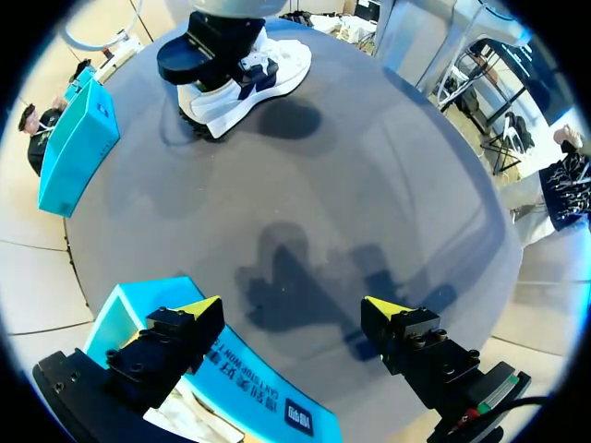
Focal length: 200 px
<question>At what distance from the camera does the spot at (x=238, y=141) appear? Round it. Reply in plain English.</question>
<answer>The camera depth at the spot at (x=238, y=141) is 30 cm.</answer>
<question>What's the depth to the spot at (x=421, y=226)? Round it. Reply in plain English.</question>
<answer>The z-distance from the camera to the spot at (x=421, y=226) is 28 cm.</answer>
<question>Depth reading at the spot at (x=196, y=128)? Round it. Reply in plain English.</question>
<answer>The distance between the lens and the spot at (x=196, y=128) is 28 cm.</answer>
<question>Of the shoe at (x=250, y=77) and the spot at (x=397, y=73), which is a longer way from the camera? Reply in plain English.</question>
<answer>Of the shoe at (x=250, y=77) and the spot at (x=397, y=73), the more remote from the camera is the spot at (x=397, y=73).</answer>
